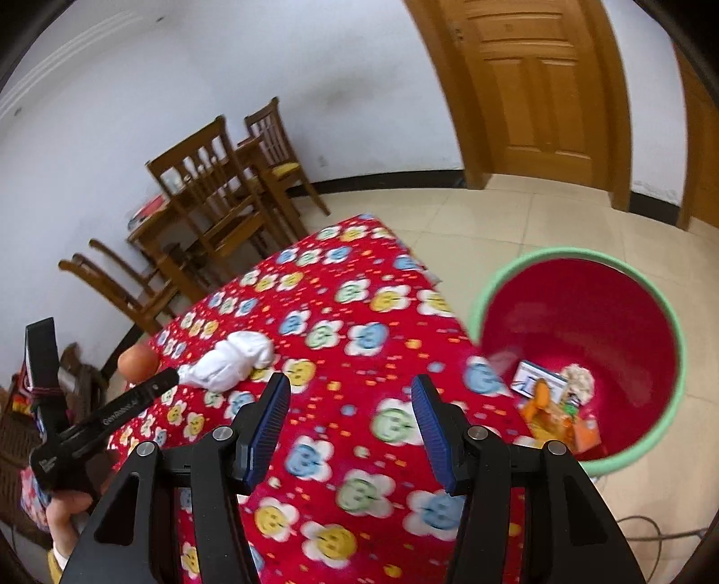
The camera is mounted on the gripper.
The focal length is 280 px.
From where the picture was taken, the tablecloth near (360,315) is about 27.0 centimetres away.
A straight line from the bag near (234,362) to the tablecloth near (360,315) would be 13.3 centimetres long.
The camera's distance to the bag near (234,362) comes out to 25.3 centimetres.
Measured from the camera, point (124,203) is 157.2 centimetres away.
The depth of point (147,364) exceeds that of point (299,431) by 15.3 centimetres.
